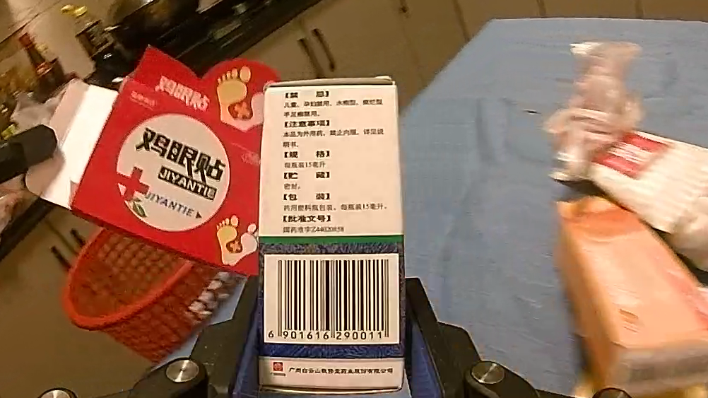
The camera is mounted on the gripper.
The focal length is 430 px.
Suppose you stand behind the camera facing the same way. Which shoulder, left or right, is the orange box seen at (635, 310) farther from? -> left
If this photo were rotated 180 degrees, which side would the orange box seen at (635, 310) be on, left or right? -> left
